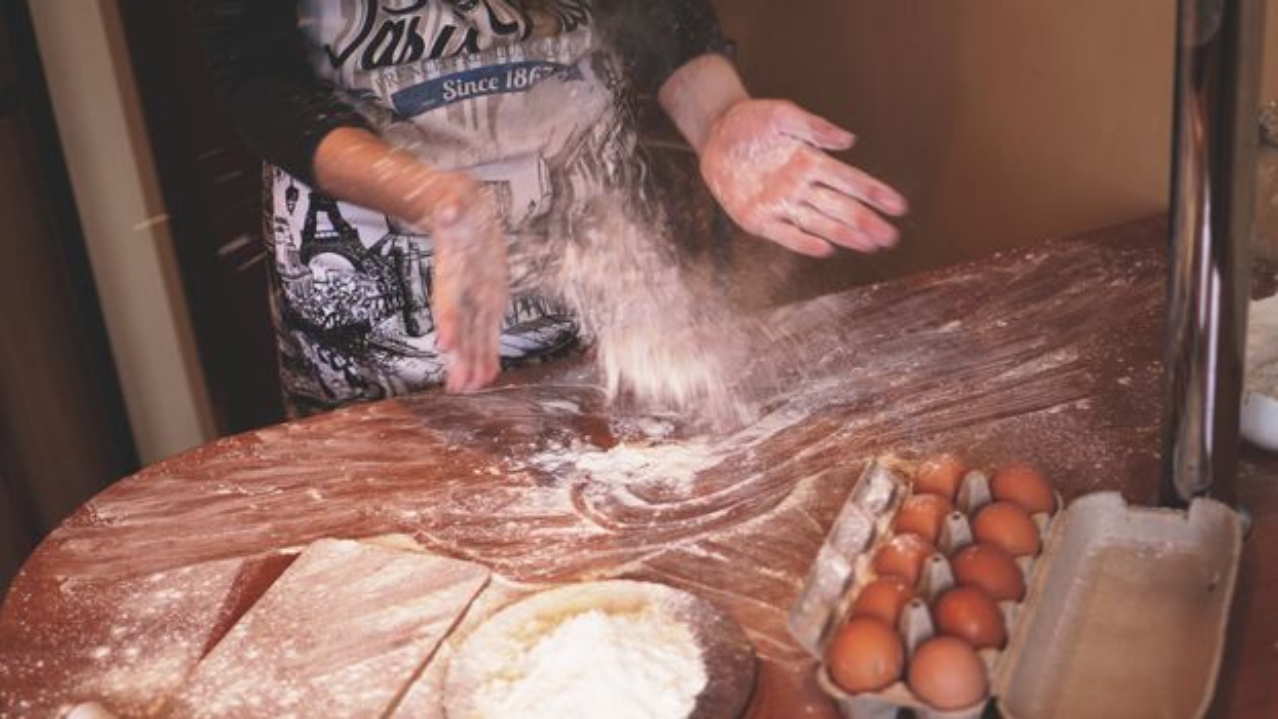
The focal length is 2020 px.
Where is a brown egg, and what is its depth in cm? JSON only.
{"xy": [866, 656], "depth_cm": 120.1}
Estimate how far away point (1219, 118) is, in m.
1.223
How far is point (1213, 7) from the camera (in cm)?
120.0
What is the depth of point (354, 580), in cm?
140.5
